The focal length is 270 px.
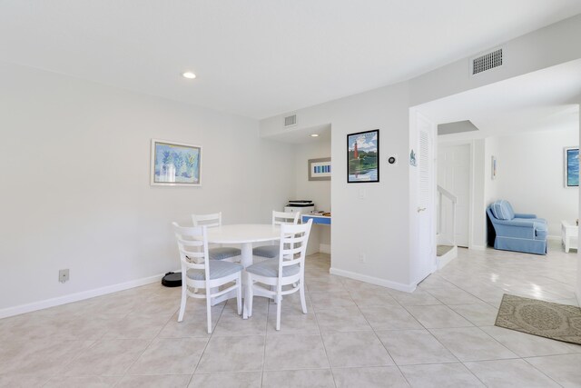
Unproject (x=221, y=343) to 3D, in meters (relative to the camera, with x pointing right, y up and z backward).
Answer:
(-0.53, -1.14, -2.03)

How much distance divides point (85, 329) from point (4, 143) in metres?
1.89

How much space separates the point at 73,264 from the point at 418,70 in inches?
165

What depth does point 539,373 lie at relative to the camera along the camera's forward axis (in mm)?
1673

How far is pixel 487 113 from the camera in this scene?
3.18 metres

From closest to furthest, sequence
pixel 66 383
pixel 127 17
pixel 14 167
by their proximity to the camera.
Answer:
1. pixel 66 383
2. pixel 127 17
3. pixel 14 167

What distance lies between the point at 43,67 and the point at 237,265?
2.76 m

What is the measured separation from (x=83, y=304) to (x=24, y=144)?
66.7 inches

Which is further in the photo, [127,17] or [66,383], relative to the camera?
[127,17]

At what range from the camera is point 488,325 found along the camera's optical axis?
2266 mm

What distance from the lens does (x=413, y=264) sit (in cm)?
314

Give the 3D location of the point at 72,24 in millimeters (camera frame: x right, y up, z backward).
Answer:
(-1642, 1270, -2002)

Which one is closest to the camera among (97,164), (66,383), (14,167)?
(66,383)

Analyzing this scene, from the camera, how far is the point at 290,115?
13.6ft

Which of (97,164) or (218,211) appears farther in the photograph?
(218,211)

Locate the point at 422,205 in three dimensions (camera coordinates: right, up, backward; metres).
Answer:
(1.69, -0.15, -3.41)

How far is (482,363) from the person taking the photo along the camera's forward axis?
5.83 ft

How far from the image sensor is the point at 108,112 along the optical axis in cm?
307

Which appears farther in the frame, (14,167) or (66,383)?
(14,167)

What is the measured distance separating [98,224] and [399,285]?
3519 millimetres

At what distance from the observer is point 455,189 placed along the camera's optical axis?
5441mm

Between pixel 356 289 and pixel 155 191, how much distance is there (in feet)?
9.14

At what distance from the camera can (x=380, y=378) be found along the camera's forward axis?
64.7 inches
